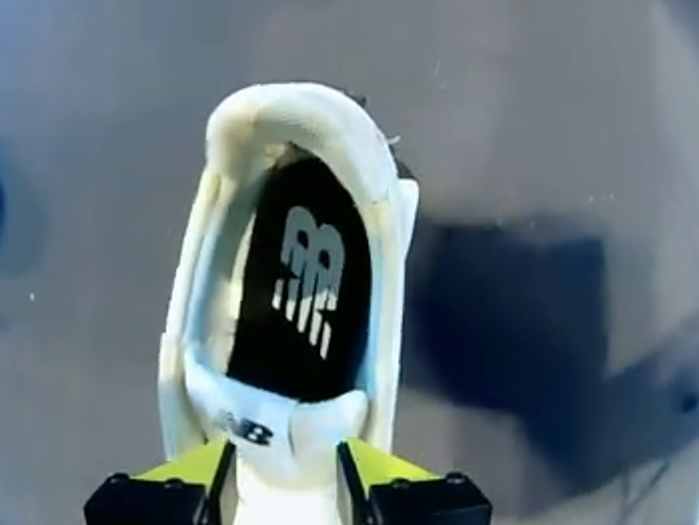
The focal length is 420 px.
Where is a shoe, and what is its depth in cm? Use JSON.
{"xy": [285, 309], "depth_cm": 18.1}
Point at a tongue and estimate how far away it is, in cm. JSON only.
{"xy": [285, 437], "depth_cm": 11.0}
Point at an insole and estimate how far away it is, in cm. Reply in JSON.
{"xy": [307, 269], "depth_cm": 17.6}
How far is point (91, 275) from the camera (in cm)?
23.5
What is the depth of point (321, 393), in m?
0.179
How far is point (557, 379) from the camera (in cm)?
20.2
